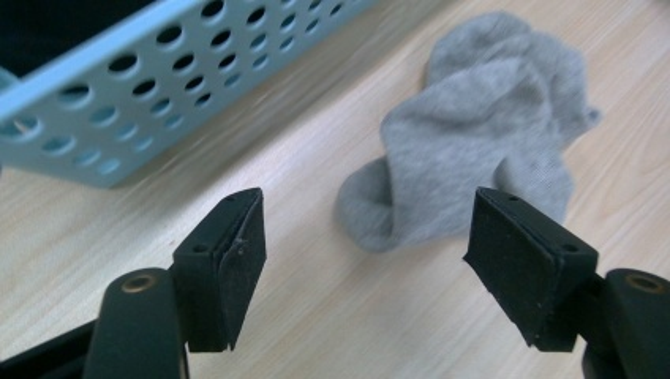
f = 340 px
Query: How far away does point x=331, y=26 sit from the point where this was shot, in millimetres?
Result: ~172 millimetres.
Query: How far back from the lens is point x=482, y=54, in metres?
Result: ~0.176 metres.
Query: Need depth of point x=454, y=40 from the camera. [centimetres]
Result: ~17.6 centimetres.
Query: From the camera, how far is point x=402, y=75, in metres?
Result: ~0.187 metres.
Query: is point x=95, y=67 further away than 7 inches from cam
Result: No.
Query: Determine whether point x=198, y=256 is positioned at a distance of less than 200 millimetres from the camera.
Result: Yes.
